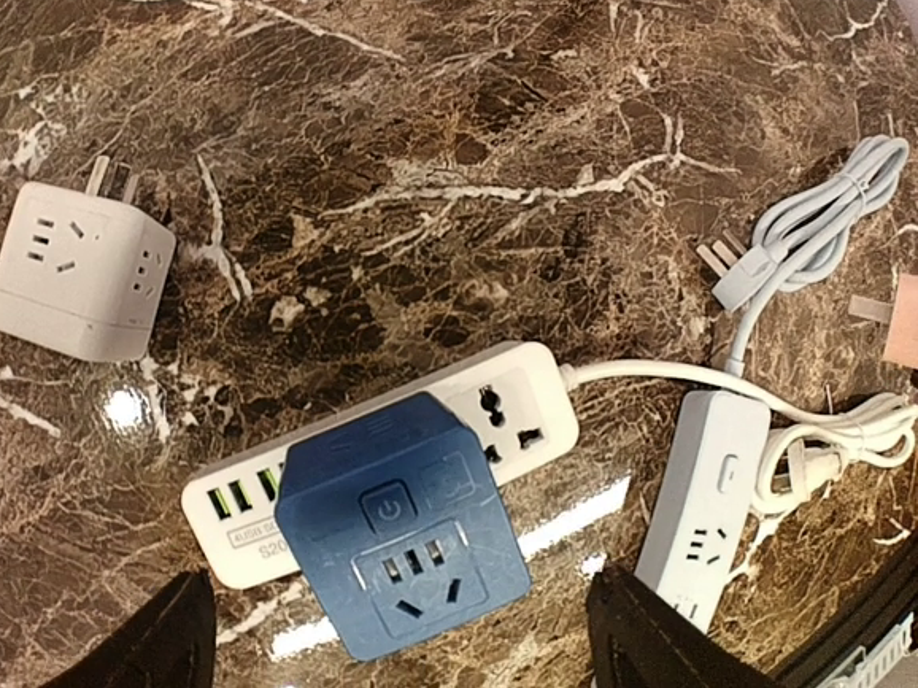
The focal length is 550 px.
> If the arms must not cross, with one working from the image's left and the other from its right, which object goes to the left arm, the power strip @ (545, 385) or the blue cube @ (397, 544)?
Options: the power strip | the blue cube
the blue cube
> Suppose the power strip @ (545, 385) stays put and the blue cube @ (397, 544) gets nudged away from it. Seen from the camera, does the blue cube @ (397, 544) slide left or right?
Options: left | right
left
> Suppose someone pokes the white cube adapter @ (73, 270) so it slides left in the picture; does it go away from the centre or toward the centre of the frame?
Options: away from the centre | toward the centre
away from the centre
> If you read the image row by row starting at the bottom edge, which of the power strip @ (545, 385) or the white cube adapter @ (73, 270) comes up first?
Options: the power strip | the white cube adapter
the power strip
